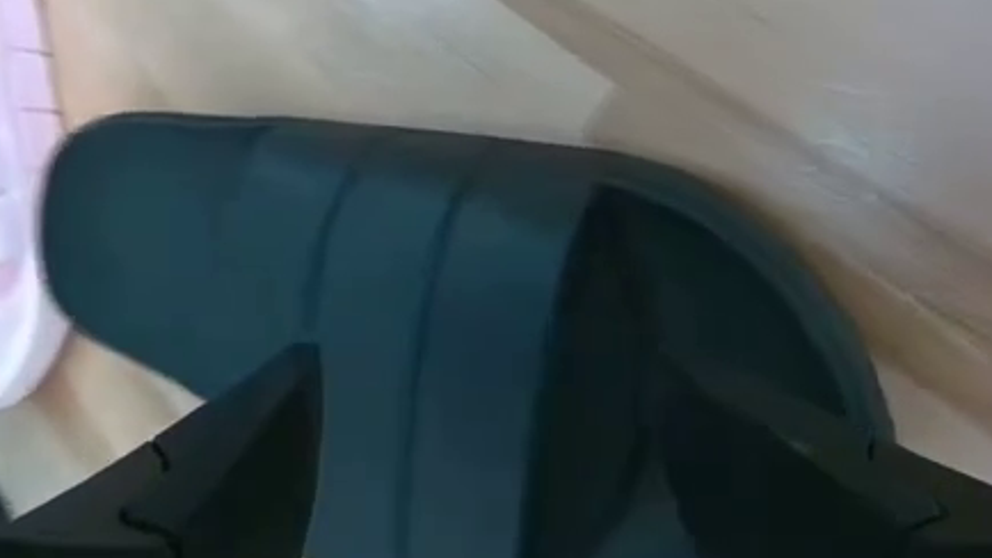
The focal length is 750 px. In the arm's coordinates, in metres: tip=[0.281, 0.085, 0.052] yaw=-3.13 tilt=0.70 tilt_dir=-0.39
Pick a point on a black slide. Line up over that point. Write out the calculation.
Black slide: pixel (462, 367)
Going straight down, the gripper lands at: (597, 336)
Gap right in the picture ≈ -0.020 m
Gap up in the picture ≈ -0.006 m
Picture right, in the arm's axes = (cos(yaw), sin(yaw)) = (cos(-3.13), sin(-3.13)) = (-1.000, -0.012)
Picture up, in the arm's axes = (-sin(yaw), cos(yaw)) = (0.012, -1.000)
Move = gap right · picture right + gap up · picture up = -0.020 · (-1.000, -0.012) + (-0.006) · (0.012, -1.000) = (0.020, 0.006) m
Goal = tip + move = (0.281, 0.085) + (0.020, 0.006) = (0.301, 0.091) m
Length of the move = √(0.020² + 0.006²) = 0.021 m
Lined up before moving (within 0.02 m)? 0.021 ≥ 0.02, so no
